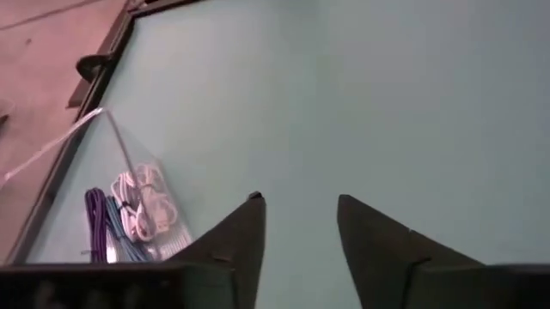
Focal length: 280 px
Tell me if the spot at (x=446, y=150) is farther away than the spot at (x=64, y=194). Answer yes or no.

no

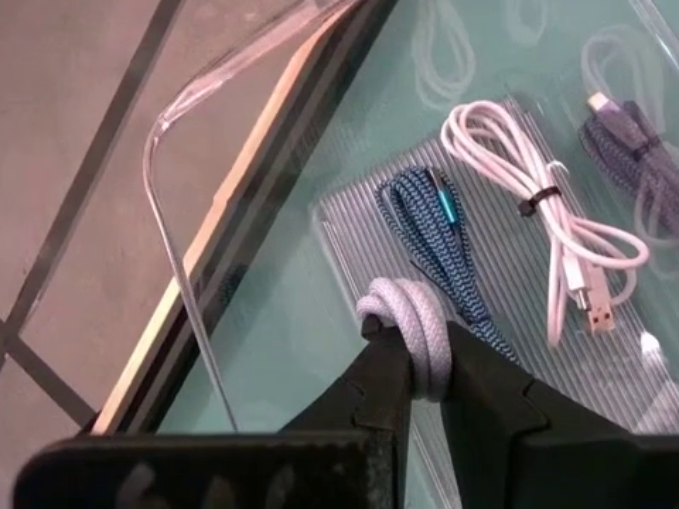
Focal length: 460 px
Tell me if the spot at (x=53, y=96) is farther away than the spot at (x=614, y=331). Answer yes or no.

yes

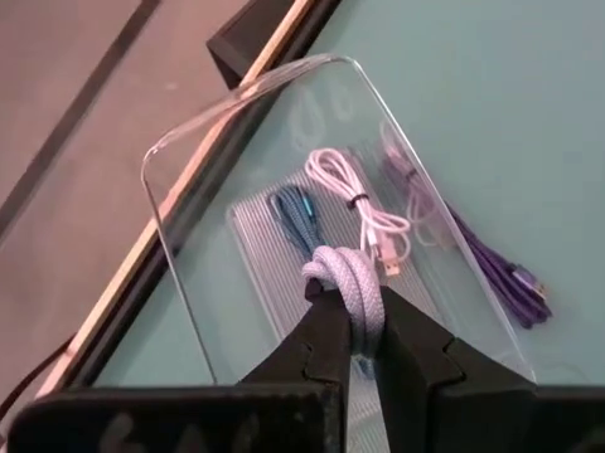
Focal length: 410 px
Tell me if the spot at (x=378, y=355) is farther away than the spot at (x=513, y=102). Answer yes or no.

no

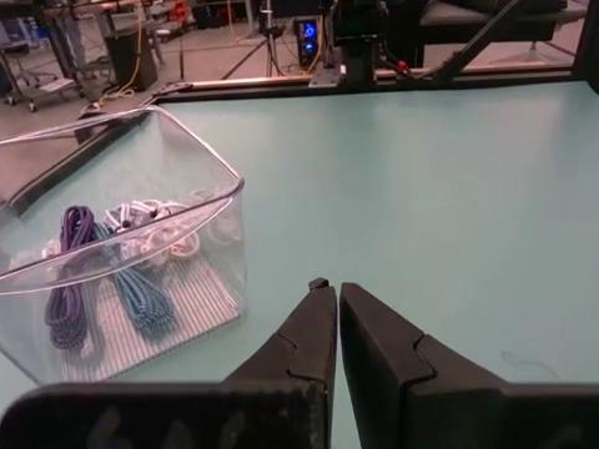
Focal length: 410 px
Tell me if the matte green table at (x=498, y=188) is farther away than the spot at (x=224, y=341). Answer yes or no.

yes

